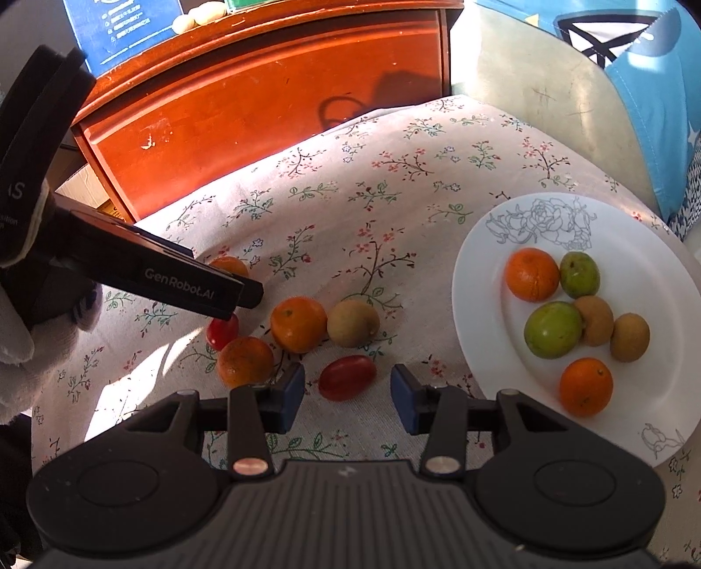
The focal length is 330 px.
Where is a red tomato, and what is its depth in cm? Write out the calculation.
Position in the image: (346, 376)
Edges: (319, 391), (374, 364)
Apparent size = √((374 - 319)² + (391 - 364)²) = 61 px
Real size ≈ 3.1 cm
Depth = focal length × real size / apparent size = 330 × 3.1 / 61 = 16.8 cm
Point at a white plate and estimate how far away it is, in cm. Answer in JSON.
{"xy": [565, 216], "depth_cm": 20.0}
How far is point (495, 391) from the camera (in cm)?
14.1
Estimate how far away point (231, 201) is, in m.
0.298
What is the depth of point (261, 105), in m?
0.301
